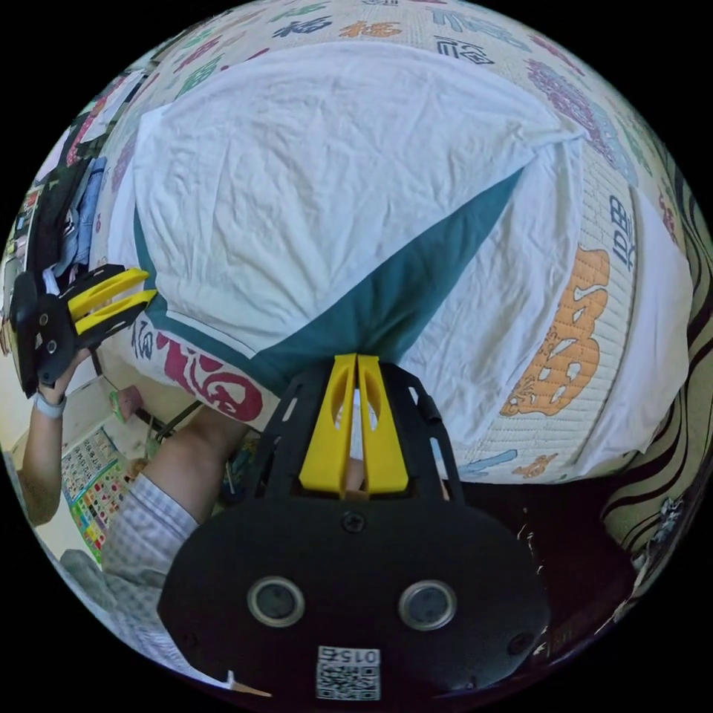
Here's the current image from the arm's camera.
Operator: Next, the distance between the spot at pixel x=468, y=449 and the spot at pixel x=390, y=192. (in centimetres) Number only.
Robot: 19.2
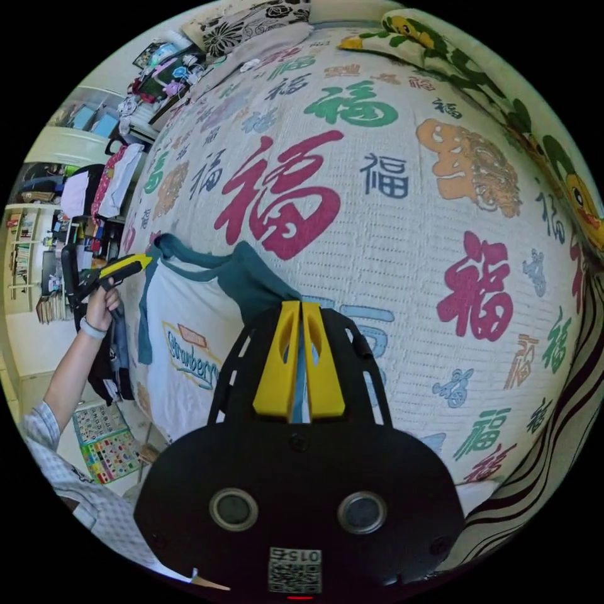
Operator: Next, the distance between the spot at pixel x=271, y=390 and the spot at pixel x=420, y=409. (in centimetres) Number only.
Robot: 18.6
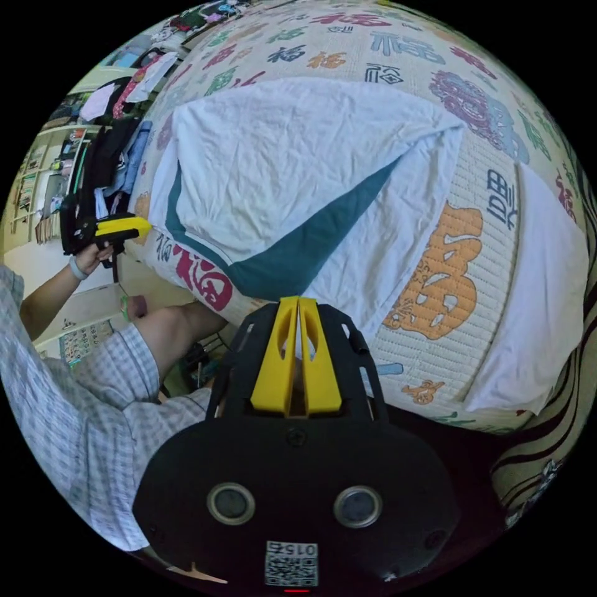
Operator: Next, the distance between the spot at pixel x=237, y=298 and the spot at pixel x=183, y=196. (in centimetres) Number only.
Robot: 21.1
